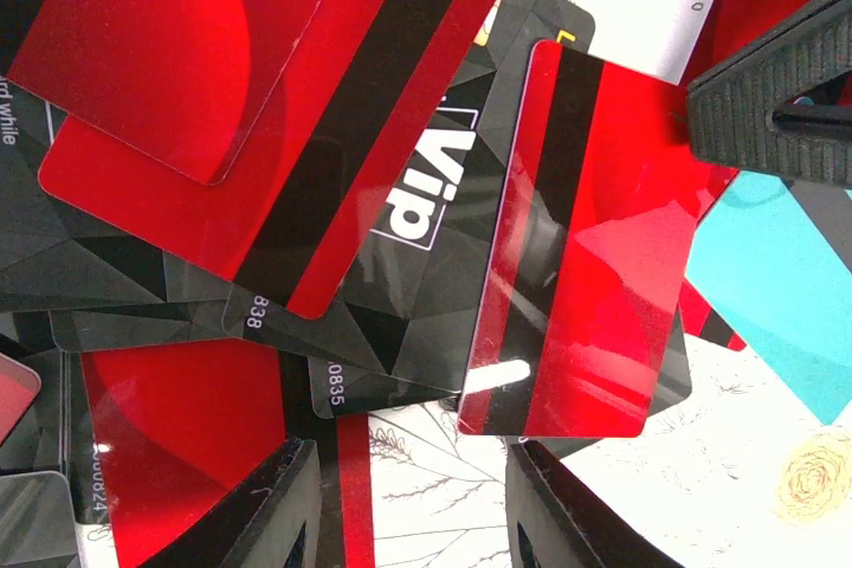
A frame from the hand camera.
If I tell a helper to swap the red card at 161,70 with the black card at 28,257, in which direction would they carry the red card at 161,70 across the image, left or right?
left
Trimming the image from the bottom edge upward, which of the black card at 28,257 or the red card at 161,70 stays visible longer?
the red card
Which direction, left or right, should a viewer glance to move from the red card at 161,70 over to the black card at 28,257 in this picture?
left
